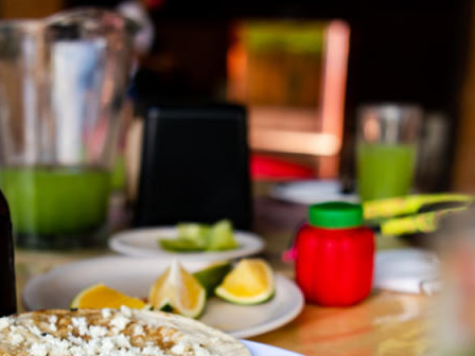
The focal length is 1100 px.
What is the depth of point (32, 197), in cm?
84.9
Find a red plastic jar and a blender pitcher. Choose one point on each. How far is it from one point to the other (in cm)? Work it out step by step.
Red plastic jar: pixel (334, 255), depth ≈ 69.5 cm
Blender pitcher: pixel (56, 119), depth ≈ 89.8 cm
Offset in the image plane ≈ 23.3 cm
Depth offset = 89.8 - 69.5 = 20.3 cm
Total distance = √(offset in the image plane² + depth offset²) = √(23.3² + 20.3²) = 30.9 cm
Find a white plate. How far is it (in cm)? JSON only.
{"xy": [143, 280], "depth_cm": 74.3}
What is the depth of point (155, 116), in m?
0.873
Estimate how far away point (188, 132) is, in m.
0.880
